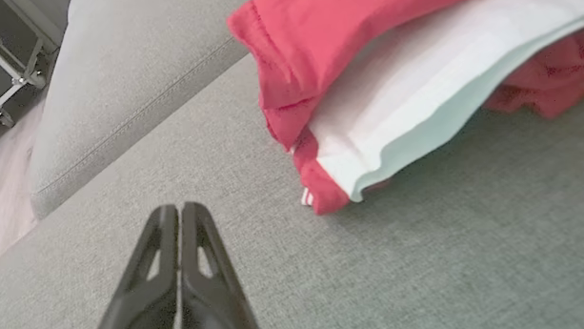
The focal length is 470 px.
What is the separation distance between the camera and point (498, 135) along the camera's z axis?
0.658 feet

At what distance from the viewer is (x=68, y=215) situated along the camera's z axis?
0.36m

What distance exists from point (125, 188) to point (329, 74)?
19.5 centimetres

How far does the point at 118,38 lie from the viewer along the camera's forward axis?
2.318 ft

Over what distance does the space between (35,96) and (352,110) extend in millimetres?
2787

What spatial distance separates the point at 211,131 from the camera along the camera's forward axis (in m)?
0.32

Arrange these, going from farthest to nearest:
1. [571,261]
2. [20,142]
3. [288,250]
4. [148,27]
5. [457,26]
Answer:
[20,142], [148,27], [288,250], [457,26], [571,261]

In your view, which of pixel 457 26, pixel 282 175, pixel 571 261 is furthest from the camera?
pixel 282 175

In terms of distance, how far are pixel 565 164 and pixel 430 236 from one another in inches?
1.90

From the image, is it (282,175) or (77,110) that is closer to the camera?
(282,175)

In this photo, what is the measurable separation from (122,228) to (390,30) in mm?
189

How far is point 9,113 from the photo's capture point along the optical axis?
2522 mm

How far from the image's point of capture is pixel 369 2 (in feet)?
0.63

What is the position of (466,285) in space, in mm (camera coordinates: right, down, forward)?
(54, 39, 165)

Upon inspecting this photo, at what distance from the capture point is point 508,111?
19.4 cm

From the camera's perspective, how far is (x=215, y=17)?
1.886ft

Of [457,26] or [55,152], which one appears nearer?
[457,26]

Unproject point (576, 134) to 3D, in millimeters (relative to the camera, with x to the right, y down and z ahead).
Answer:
(95, -10, 186)

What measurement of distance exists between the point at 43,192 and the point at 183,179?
0.38 meters

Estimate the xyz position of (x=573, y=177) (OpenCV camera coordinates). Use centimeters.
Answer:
(8.9, 0.5, 17.6)

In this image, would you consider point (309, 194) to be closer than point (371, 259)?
No

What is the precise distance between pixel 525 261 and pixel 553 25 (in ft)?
0.23

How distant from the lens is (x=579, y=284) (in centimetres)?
15.2
